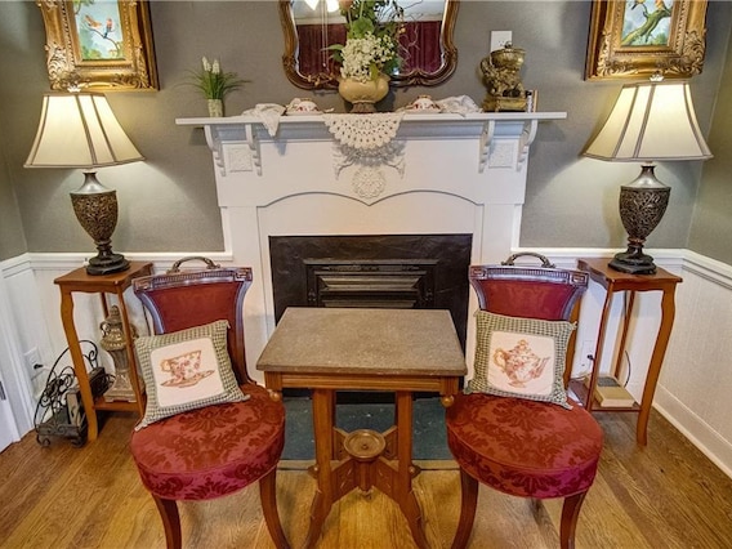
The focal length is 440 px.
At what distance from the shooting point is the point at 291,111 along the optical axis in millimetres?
1934

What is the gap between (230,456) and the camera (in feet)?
4.30

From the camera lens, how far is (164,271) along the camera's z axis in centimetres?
227

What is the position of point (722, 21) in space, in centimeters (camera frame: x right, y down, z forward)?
(150, -107, 194)

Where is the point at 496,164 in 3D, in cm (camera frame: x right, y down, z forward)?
(60, -51, 209)

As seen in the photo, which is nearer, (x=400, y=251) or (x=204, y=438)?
(x=204, y=438)

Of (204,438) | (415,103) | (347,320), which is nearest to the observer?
(204,438)

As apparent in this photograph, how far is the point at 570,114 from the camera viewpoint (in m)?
2.06

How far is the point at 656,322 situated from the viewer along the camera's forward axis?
2.35m

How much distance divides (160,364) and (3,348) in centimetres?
113

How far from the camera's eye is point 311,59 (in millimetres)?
1991

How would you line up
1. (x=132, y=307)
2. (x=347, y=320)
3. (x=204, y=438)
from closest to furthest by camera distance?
(x=204, y=438), (x=347, y=320), (x=132, y=307)

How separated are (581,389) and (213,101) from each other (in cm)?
221

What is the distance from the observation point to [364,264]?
224cm

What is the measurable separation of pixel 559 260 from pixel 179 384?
1.81 meters

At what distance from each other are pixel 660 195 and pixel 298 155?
155 cm

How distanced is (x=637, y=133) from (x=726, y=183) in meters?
0.56

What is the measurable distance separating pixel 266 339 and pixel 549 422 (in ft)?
4.84

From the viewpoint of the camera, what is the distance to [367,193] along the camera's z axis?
2119 millimetres

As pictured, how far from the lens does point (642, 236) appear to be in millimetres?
1947

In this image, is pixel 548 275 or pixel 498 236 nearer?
pixel 548 275

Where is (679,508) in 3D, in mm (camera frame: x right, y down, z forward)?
(1199, 896, 1750)

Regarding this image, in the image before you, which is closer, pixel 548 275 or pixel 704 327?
pixel 548 275
